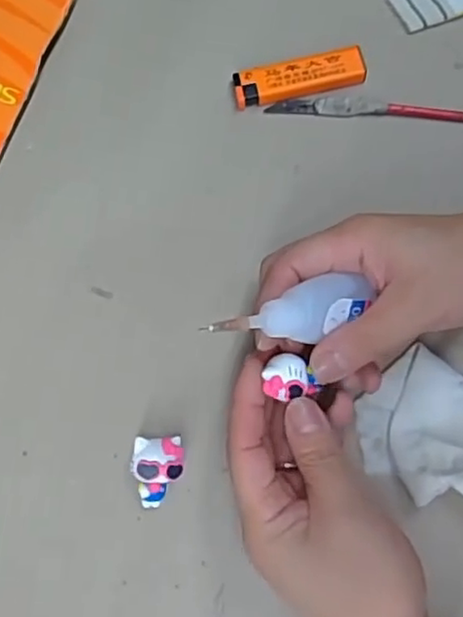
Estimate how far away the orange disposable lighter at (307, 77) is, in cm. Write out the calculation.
Endpoints: (233, 92), (365, 63)
True size ~ 8.4 cm
Size in pixels = sqrt((365 - 233)**2 + (92 - 63)**2) = 135 px
Focal length ~ 630 px
Depth = focal length * true size / size in pixels = 630 * 8.4 / 135 = 39.2 cm
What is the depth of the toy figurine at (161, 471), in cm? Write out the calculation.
Endpoints: (156, 437), (156, 508)
True size ~ 3.6 cm
Size in pixels = 508 - 437 = 71 px
Depth = focal length * true size / size in pixels = 630 * 3.6 / 71 = 31.9 cm
